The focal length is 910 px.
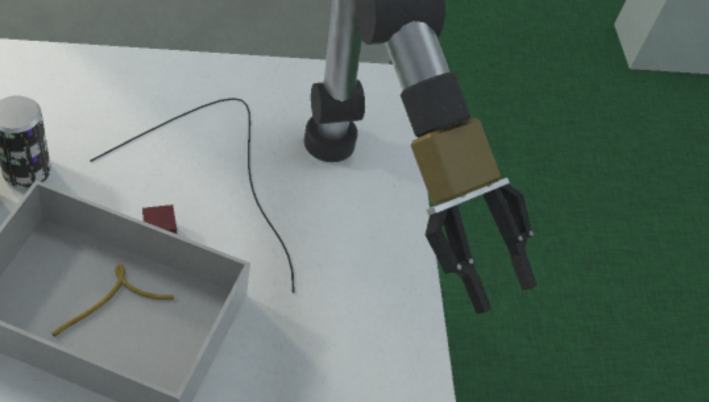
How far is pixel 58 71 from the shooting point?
1368 mm

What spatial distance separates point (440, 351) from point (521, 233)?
373 mm

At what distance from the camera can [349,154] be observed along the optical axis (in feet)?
4.404

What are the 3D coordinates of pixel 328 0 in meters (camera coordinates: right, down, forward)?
(-0.046, -0.356, 1.608)

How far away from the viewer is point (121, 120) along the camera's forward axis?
1327 mm

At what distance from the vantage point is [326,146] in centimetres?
131.1

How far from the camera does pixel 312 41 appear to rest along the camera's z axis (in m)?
1.682

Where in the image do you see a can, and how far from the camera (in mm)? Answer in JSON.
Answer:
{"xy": [20, 140], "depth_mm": 1146}

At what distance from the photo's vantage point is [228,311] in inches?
43.07

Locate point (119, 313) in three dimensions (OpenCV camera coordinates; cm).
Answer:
(-29.6, 14.1, 112.8)

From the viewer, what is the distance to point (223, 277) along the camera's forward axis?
1.155 meters

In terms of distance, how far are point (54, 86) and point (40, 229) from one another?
10.64 inches

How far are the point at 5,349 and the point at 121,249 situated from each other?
200 millimetres

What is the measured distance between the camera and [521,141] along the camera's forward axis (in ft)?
8.773

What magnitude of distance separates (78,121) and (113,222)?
9.47 inches
